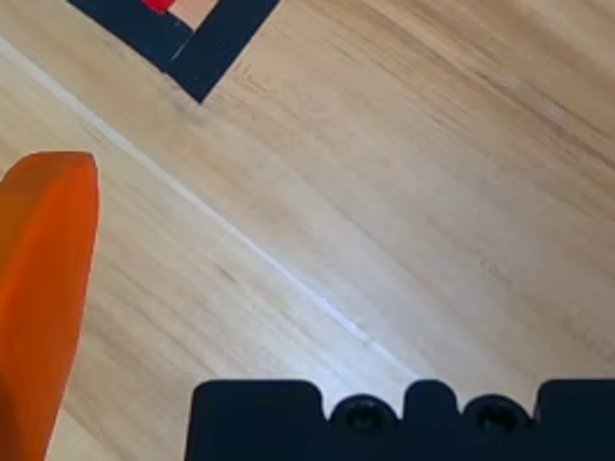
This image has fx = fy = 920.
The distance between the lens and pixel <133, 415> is 339 millimetres.
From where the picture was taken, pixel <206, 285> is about 335 millimetres away.
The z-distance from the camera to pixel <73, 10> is 352 millimetres.
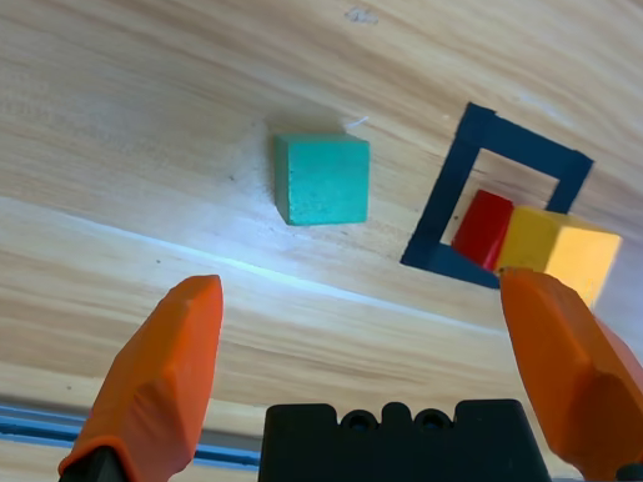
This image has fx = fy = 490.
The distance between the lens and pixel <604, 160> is 318 millimetres.
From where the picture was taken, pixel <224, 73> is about 250 millimetres away.
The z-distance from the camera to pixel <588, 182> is 320 millimetres.
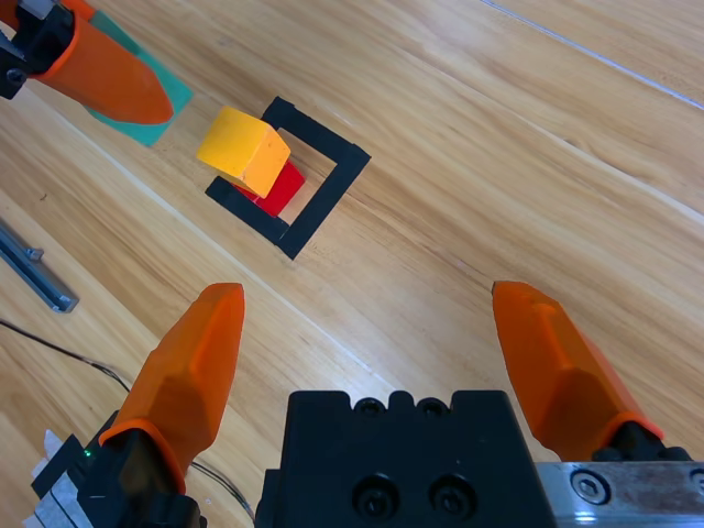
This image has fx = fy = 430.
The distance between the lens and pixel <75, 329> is 372 millimetres.
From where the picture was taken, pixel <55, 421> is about 362 millimetres away.
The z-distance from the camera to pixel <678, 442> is 269 millimetres.
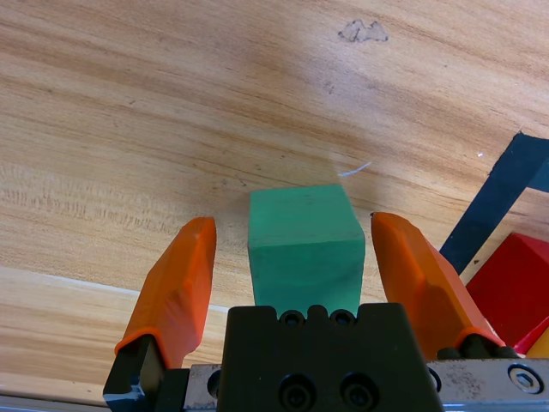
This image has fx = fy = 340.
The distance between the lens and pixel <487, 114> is 133 millimetres.
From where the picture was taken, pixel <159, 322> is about 87 millimetres away.
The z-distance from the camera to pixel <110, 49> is 117 millimetres.
